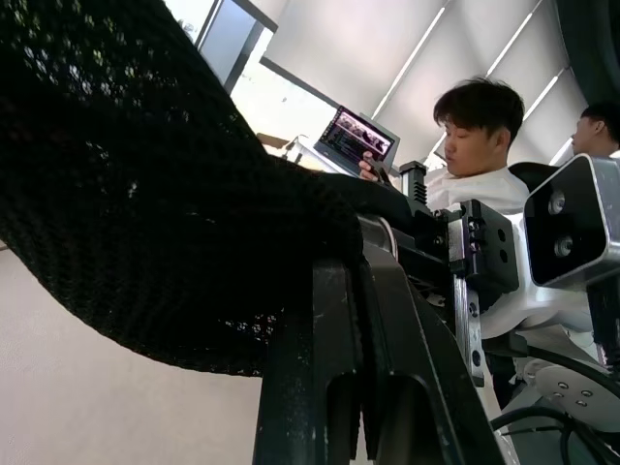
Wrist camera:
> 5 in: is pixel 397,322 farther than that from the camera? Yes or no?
no
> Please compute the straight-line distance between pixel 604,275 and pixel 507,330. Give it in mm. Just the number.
51
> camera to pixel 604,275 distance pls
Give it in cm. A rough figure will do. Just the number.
13
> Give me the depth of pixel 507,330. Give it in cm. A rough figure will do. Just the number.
17
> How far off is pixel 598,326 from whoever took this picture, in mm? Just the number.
136
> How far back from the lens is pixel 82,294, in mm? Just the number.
82
